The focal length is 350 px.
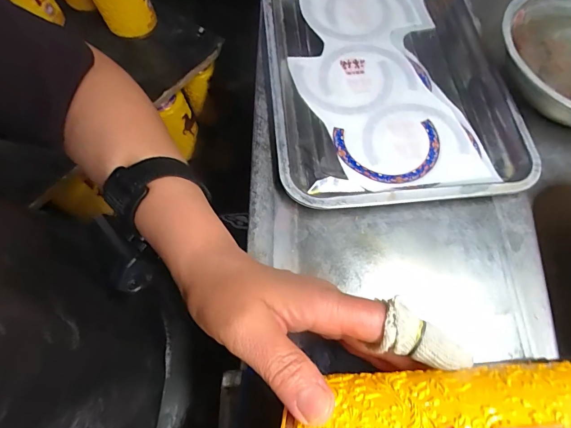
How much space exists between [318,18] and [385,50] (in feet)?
0.306

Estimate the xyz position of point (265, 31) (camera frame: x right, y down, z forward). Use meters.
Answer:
(-0.019, -0.204, 0.409)

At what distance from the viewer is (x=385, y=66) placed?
42.5 cm

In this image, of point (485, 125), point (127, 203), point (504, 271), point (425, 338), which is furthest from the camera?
point (485, 125)

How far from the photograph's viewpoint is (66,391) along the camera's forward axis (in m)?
0.182

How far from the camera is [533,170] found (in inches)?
12.88

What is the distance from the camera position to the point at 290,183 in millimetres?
326

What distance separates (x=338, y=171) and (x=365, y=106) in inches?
3.94

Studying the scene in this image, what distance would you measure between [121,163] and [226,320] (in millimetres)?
159

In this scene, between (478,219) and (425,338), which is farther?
(478,219)

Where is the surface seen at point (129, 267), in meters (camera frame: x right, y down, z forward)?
(-0.112, 0.040, 0.270)

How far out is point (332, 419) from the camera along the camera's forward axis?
0.154m

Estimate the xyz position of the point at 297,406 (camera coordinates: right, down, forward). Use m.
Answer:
(0.006, 0.088, 0.157)

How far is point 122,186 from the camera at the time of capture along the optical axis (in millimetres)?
259

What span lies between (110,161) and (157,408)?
7.22 inches

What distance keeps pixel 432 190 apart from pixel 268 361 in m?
0.233

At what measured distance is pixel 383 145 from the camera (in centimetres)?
36.5

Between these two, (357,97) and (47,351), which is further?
(357,97)

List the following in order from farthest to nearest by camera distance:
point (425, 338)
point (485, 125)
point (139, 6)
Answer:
point (139, 6)
point (485, 125)
point (425, 338)

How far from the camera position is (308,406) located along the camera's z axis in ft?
0.509

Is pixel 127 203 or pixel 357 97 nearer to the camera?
pixel 127 203

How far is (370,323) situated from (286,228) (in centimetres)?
16.1

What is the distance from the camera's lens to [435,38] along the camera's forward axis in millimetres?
461
